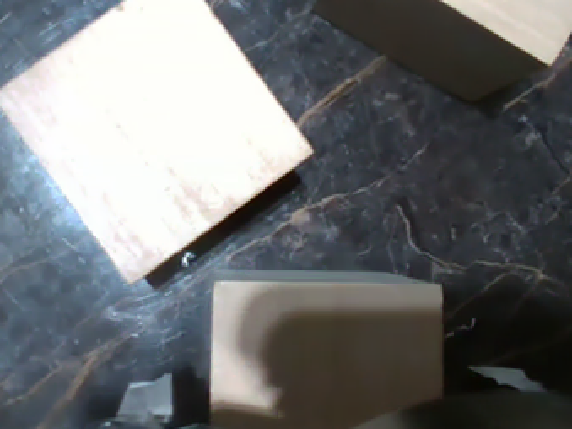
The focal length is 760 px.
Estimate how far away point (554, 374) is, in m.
0.249
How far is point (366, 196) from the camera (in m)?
0.250
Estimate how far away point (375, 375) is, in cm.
16.4
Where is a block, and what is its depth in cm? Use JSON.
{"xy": [154, 124], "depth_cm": 19.5}
